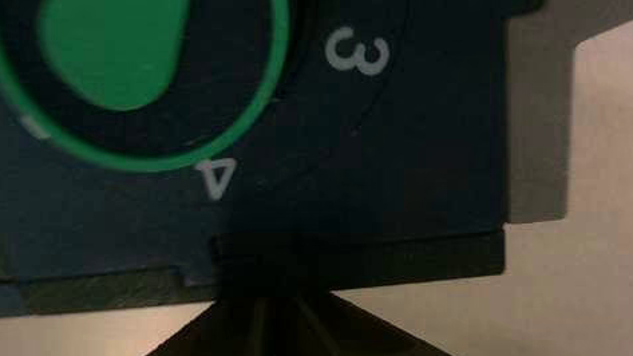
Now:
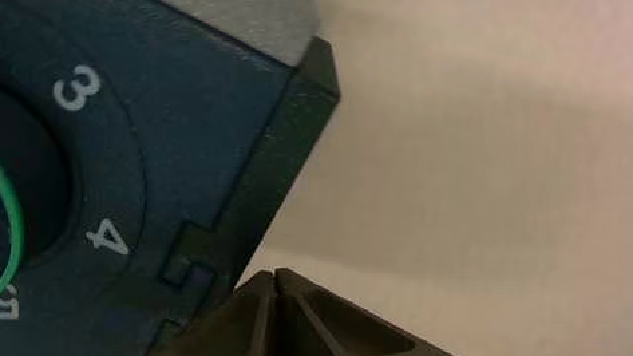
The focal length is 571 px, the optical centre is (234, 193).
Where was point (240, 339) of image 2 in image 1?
on the gripper
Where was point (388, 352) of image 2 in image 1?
on the gripper
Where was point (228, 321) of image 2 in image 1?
on the gripper
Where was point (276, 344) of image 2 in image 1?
on the gripper
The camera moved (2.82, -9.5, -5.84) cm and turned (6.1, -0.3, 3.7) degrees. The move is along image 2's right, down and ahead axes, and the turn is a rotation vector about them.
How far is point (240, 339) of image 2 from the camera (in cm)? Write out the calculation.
Same point in image 1: it moves with the camera, so can't triangulate
Depth ≈ 9.6 cm
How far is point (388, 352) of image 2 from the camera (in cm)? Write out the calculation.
Same point in image 1: it moves with the camera, so can't triangulate
Depth ≈ 8.9 cm
